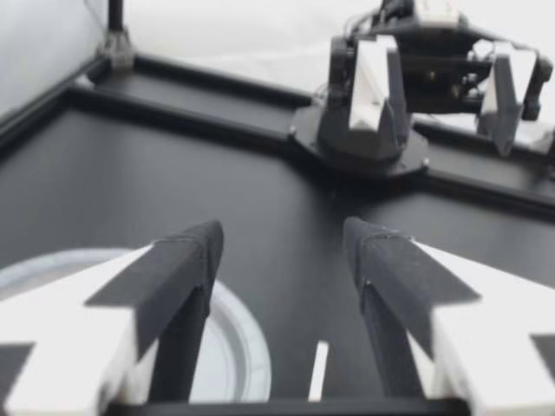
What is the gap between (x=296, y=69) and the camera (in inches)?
41.66

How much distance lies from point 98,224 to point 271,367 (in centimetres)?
24.1

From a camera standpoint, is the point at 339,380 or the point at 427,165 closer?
the point at 339,380

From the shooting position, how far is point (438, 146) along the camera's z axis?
0.854m

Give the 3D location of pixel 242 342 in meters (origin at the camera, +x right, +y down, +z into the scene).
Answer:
(-0.043, 0.113, 0.455)

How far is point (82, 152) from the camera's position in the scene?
0.669 metres

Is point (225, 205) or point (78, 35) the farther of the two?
point (78, 35)

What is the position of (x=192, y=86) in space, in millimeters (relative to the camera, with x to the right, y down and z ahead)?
(-162, -190, 883)

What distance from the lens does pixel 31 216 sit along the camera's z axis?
55.8 cm

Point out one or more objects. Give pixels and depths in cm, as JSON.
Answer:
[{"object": "plate", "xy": [238, 365], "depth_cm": 44.6}]

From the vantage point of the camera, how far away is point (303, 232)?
2.018 ft

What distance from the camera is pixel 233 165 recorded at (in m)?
0.708

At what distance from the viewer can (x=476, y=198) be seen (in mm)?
741

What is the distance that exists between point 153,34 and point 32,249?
0.648m

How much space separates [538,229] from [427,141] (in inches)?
7.80

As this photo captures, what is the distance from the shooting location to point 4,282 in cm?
45.6

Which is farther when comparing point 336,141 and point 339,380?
point 336,141

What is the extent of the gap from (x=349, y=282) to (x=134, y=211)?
0.239m
